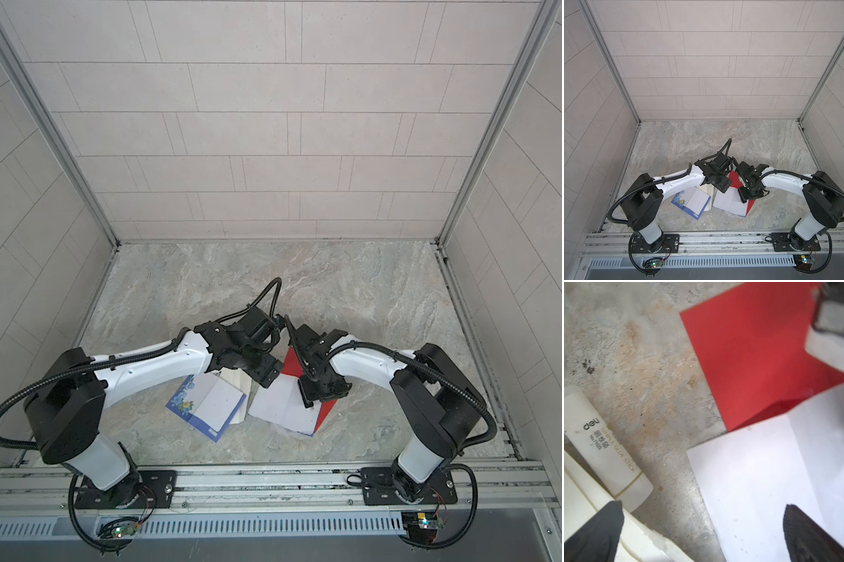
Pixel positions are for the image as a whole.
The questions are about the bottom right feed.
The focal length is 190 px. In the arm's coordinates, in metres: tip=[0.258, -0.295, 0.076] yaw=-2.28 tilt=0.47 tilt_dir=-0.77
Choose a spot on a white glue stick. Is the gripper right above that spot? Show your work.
White glue stick: pixel (599, 443)
Spot straight below the gripper: (698, 463)
Gap right in the image ≈ -0.072 m
Gap up in the image ≈ 0.021 m
Image right, in the arm's axes = (cos(yaw), sin(yaw)) = (cos(-2.28), sin(-2.28)) = (-0.651, -0.759)
Image up, in the arm's axes = (-sin(yaw), cos(yaw)) = (0.759, -0.651)
Move = gap right * image right + gap up * image up = -0.072 * (-0.651, -0.759) + 0.021 * (0.759, -0.651) = (0.063, 0.041) m
New position = tip + move = (0.258, -0.295) + (0.063, 0.041) = (0.321, -0.254) m
Distance to move = sqrt(0.063^2 + 0.041^2) = 0.075 m
Lined up (within 0.02 m)? 0.075 >= 0.02, so no
